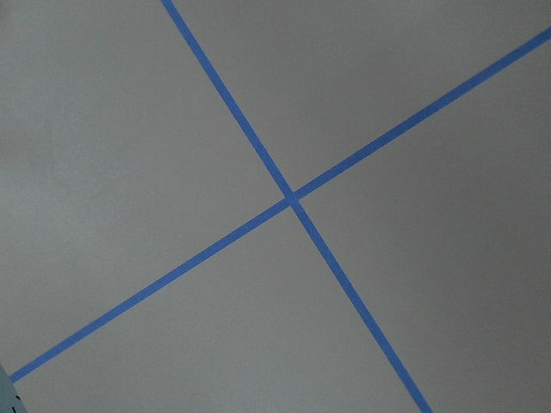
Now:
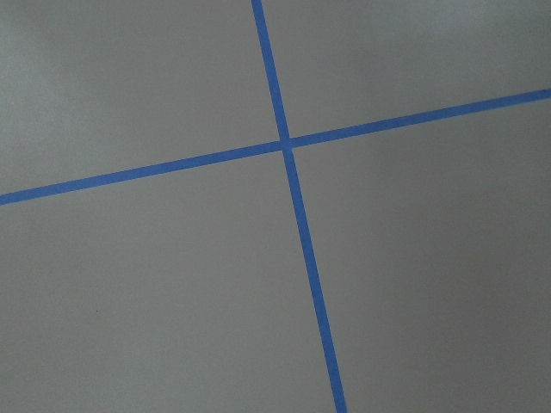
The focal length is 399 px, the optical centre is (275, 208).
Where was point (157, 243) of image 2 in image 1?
[217, 325]
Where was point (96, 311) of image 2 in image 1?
[191, 398]
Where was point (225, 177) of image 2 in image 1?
[251, 248]
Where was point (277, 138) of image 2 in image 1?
[282, 197]
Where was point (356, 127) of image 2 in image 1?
[350, 158]
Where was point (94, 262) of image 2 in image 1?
[173, 359]
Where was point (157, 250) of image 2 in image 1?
[219, 332]
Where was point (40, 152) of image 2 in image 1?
[93, 284]
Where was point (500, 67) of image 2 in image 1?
[468, 42]
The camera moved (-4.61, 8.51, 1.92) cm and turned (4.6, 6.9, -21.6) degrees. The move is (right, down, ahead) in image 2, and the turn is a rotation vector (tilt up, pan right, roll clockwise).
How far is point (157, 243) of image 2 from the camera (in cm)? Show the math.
In image 1: (217, 325)
Lens distortion: small
Without the rotation = (217, 325) rotated by (-4.6, -6.9, 21.6) degrees = (118, 323)
Disparity in y = 323 - 243 = 80 px
Pixels from centre = 323 - 208 = 115 px
Depth = (focal length * move down - pixels from centre * move ahead) / disparity = (399 * 8.51 - 115 * 1.92) / 80 = (3395.49 - 220.8) / 80 = 3174.69 / 80 = 39.7 cm
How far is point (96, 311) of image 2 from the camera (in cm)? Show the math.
In image 1: (191, 398)
Lens distortion: small
Without the rotation = (191, 398) rotated by (-4.6, -6.9, 21.6) degrees = (59, 390)
Disparity in y = 390 - 311 = 79 px
Pixels from centre = 390 - 208 = 182 px
Depth = (focal length * move down - pixels from centre * move ahead) / disparity = (399 * 8.51 - 182 * 1.92) / 79 = (3395.49 - 349.44) / 79 = 3046.05 / 79 = 38.6 cm
